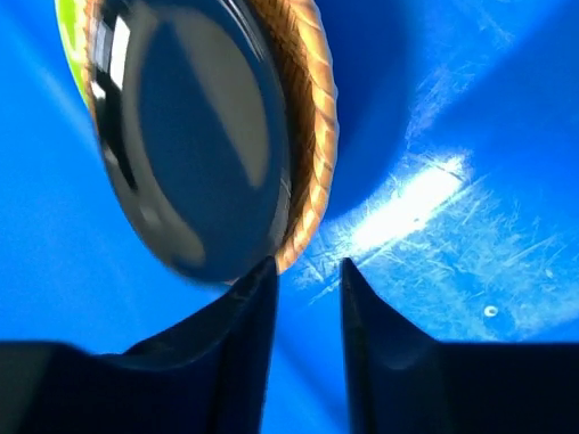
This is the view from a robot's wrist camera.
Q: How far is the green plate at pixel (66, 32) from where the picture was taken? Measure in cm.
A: About 23.5 cm.
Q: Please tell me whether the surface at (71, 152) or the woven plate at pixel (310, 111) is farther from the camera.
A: I'd go with the surface at (71, 152).
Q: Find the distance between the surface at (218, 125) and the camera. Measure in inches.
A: Roughly 6.8 in.
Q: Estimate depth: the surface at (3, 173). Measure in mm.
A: Somewhere near 290 mm.
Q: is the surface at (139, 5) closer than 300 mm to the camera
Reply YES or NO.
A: YES
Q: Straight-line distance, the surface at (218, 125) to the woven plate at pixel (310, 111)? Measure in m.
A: ~0.043 m
